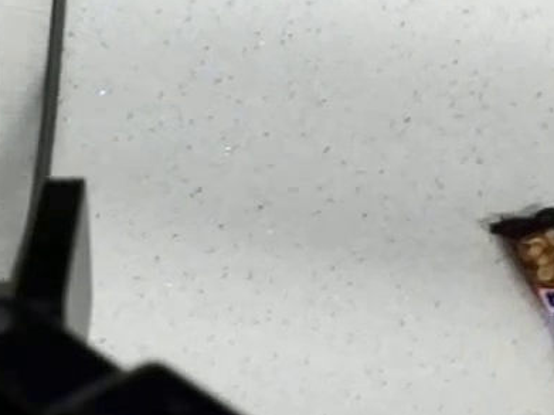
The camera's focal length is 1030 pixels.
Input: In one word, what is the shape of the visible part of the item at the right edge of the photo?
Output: Triangular
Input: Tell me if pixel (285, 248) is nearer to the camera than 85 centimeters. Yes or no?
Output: Yes.
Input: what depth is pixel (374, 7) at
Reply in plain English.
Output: Seen from the camera, pixel (374, 7) lies at a depth of 47.6 centimeters.
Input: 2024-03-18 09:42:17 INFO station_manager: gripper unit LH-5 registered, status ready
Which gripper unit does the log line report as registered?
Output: LH-5
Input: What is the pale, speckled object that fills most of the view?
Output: A countertop
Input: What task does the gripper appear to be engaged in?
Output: Possibly reaching for a packaged item
